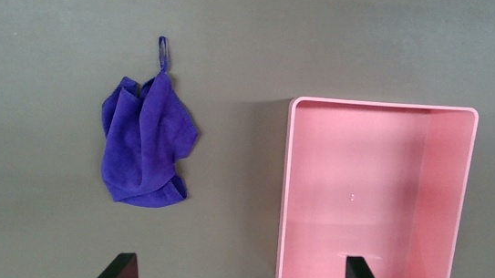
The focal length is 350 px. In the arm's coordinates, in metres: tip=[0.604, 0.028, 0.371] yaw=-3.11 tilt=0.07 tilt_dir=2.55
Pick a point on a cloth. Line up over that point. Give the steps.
Cloth: pixel (146, 145)
Spot straight below the gripper: (244, 135)
Error right in the image ≈ -0.137 m
Error up in the image ≈ -0.005 m
Image right, in the arm's axes = (cos(yaw), sin(yaw)) = (cos(-3.11), sin(-3.11)) = (-1.000, -0.032)
Image up, in the arm's axes = (-sin(yaw), cos(yaw)) = (0.032, -1.000)
Move = error right * image right + error up * image up = -0.137 * (-1.000, -0.032) + (-0.005) * (0.032, -1.000) = (0.137, 0.009) m
New position = tip + move = (0.604, 0.028) + (0.137, 0.009) = (0.741, 0.037) m
Length of the move = sqrt(0.137^2 + 0.009^2) = 0.137 m
Already lined up (within 0.02 m)? 0.137 >= 0.02, so no
